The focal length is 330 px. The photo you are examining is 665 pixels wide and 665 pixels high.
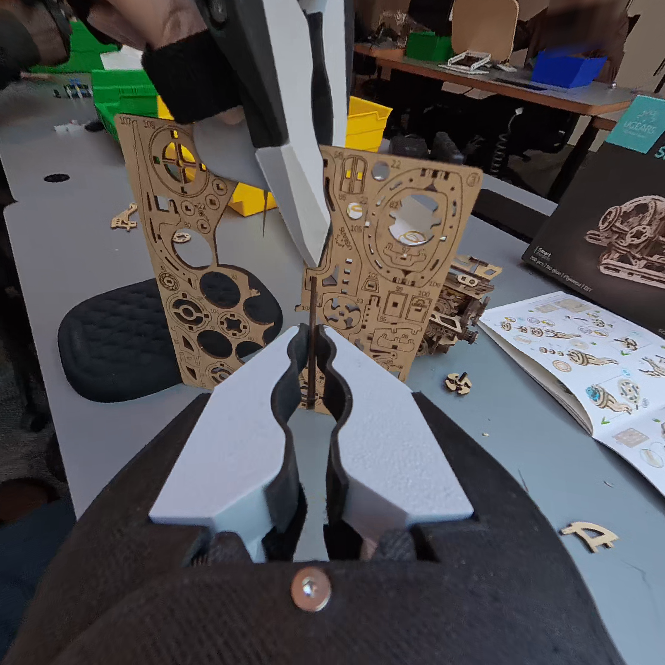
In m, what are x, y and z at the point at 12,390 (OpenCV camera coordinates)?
(-1.040, 0.191, 1.019)

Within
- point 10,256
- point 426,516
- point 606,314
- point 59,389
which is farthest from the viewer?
point 10,256

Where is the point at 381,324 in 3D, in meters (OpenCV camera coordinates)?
(0.027, -0.004, 0.191)

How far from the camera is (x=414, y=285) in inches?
6.87

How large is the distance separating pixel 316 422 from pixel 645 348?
31.6cm

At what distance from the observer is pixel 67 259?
0.36 meters

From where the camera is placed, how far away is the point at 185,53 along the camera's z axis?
0.11 meters

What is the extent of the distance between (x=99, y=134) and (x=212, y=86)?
2.562 ft

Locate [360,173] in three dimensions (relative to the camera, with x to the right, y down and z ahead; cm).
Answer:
(1.2, -6.8, 15.1)

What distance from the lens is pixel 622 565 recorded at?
0.668 feet

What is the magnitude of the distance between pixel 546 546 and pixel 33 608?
0.09 meters

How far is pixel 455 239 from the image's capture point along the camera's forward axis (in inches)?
6.24

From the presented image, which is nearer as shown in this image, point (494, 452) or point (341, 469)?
point (341, 469)

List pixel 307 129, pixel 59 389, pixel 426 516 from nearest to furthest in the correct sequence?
pixel 426 516
pixel 307 129
pixel 59 389

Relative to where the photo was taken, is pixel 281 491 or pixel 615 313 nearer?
pixel 281 491

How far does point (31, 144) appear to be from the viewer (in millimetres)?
619

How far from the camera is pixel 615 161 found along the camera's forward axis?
14.41 inches

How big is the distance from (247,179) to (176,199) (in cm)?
4.5

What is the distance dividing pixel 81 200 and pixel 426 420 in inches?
22.58

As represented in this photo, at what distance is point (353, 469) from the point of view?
0.233 ft

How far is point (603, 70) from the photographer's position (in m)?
1.83

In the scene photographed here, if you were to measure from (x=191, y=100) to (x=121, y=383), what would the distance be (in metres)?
0.20

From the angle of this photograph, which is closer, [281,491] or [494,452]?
[281,491]
